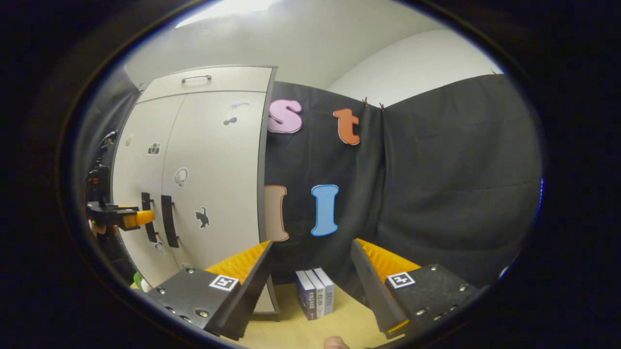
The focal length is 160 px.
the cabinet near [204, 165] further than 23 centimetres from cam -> yes
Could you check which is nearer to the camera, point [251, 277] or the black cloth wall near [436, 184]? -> point [251, 277]
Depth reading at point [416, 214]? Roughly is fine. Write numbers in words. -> sixty-four centimetres
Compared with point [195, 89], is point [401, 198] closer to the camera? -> no
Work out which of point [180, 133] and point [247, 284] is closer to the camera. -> point [247, 284]
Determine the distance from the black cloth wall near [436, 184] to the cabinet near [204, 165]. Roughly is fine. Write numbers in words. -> ninety centimetres
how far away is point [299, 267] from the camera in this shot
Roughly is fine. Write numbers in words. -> seventy-seven centimetres
